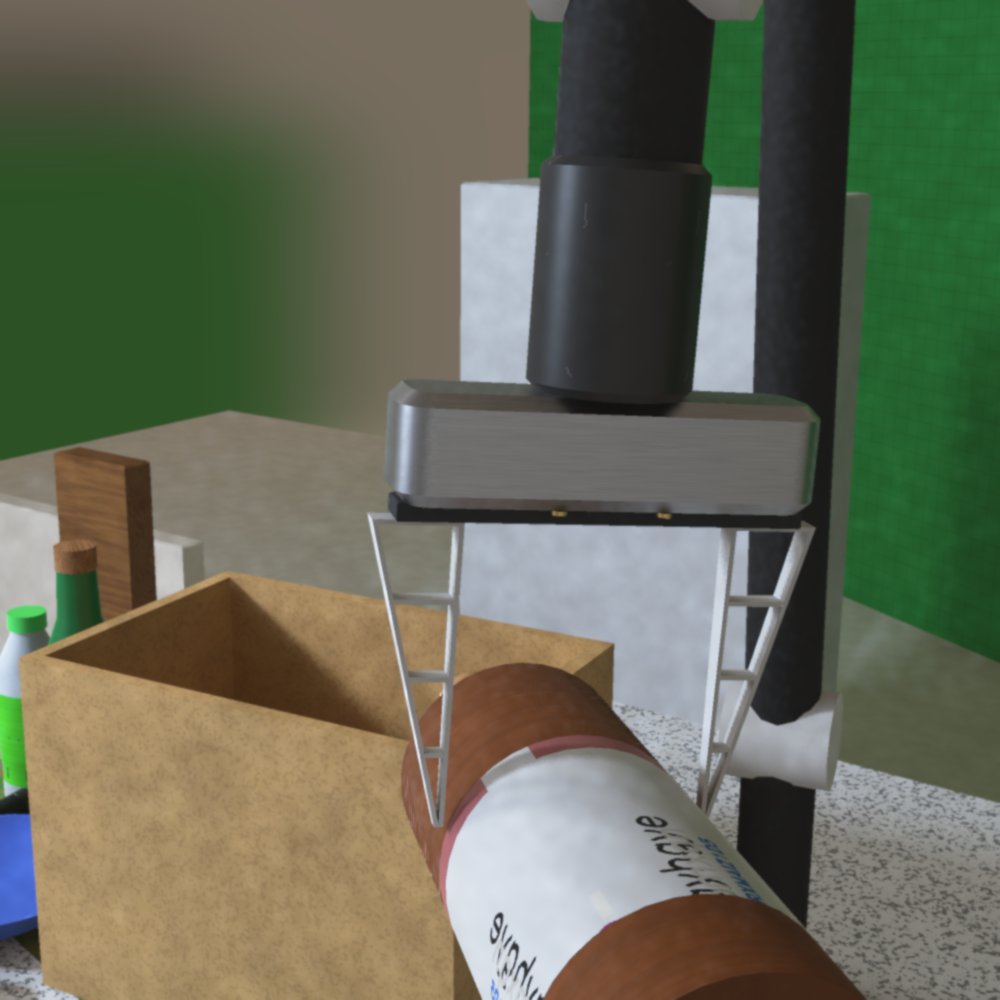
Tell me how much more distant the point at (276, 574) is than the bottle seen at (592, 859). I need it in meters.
4.47 m.

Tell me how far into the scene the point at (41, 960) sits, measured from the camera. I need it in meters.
0.96 m.

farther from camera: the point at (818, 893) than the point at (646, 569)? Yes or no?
No.

